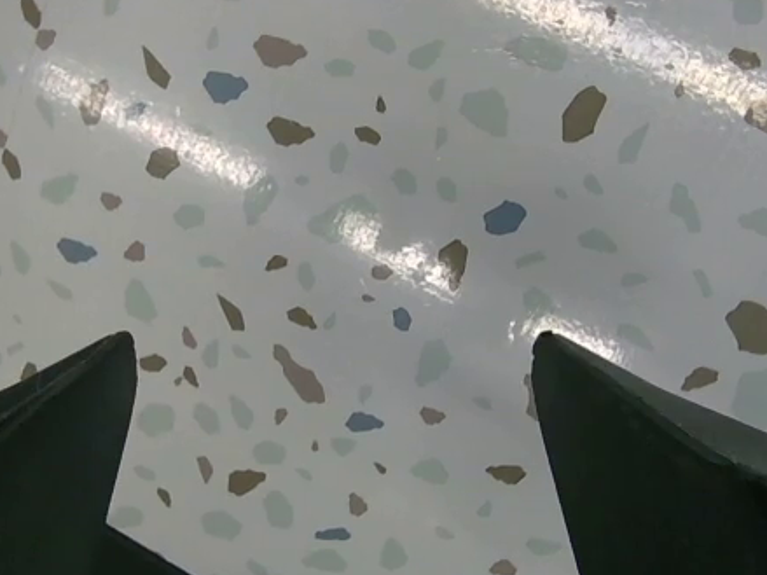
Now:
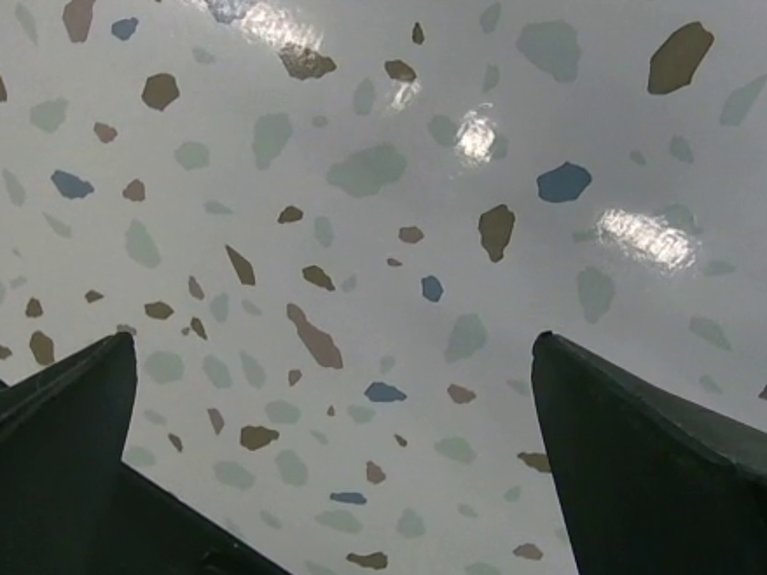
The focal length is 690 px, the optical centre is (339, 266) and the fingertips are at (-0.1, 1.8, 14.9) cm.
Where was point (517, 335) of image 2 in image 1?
[478, 354]
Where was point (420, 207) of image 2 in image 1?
[388, 247]
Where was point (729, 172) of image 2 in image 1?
[631, 199]
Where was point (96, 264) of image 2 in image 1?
[95, 323]
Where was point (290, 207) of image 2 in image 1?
[276, 255]
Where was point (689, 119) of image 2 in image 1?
[596, 160]
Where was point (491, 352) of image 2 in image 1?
[456, 372]
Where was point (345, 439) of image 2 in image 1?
[328, 473]
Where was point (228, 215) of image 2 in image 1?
[220, 267]
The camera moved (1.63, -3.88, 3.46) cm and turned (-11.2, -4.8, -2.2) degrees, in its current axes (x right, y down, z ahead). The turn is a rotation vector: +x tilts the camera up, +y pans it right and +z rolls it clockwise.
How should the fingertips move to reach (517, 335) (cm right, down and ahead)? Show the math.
Match in image 1: (478, 354)
Lens distortion: small
With the camera's turn undone = (478, 354) rotated by (11.2, 4.8, 2.2) degrees = (537, 225)
Shift in y = 225 − 335 = -110 px
Pixels from centre = 225 − 266 = -41 px
Depth = (focal length × move down − pixels from centre × move ahead) / shift = (690 × (-3.88) − (-41) × 3.46) / (-110) = (-2677.2 − (-141.86)) / (-110) = -2535.34 / (-110) = 23.0 cm
Right of the camera = (x − centre x) × depth / focal length = (517 − 339) × 23.0 / 690 = 5.9 cm
Down from the camera = (y − centre y) × depth / focal length = (335 − 266) × 23.0 / 690 = 2.3 cm
Offset = (right, down, depth) − fingertips = (5.9, 2.3, 23.0) − (-0.1, 1.8, 14.9) = (6.0, 0.5, 8.1) cm
Between the fingers? no
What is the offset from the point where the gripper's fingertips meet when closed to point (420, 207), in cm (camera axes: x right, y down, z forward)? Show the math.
Match in image 1: (388, 247)
Lens distortion: small
With the camera's turn undone = (388, 247) rotated by (11.2, 4.8, 2.2) degrees = (452, 112)
Shift in y = 112 − 207 = -95 px
Pixels from centre = 112 − 266 = -154 px
Depth = (focal length × move down − pixels from centre × move ahead) / shift = (690 × (-3.88) − (-154) × 3.46) / (-95) = (-2677.2 − (-532.84)) / (-95) = -2144.36 / (-95) = 22.6 cm
Right of the camera = (x − centre x) × depth / focal length = (420 − 339) × 22.6 / 690 = 2.7 cm
Down from the camera = (y − centre y) × depth / focal length = (207 − 266) × 22.6 / 690 = -1.9 cm
Offset = (right, down, depth) − fingertips = (2.7, -1.9, 22.6) − (-0.1, 1.8, 14.9) = (2.8, -3.7, 7.7) cm
Between the fingers? no
